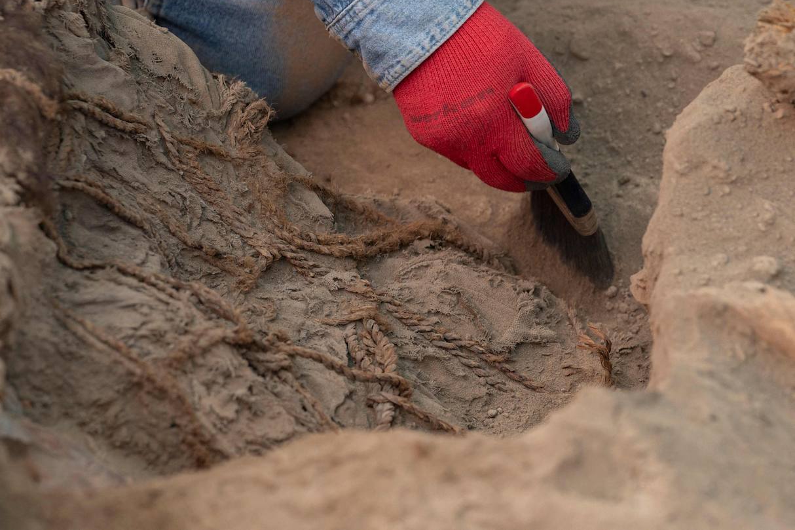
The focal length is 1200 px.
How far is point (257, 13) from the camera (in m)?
0.935
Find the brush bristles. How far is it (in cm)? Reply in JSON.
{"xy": [572, 241], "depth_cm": 90.8}
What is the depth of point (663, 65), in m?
1.023
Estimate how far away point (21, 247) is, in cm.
63.3
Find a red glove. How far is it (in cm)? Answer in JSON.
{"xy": [482, 105], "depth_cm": 80.6}
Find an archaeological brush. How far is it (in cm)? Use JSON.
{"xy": [564, 202], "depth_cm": 87.8}
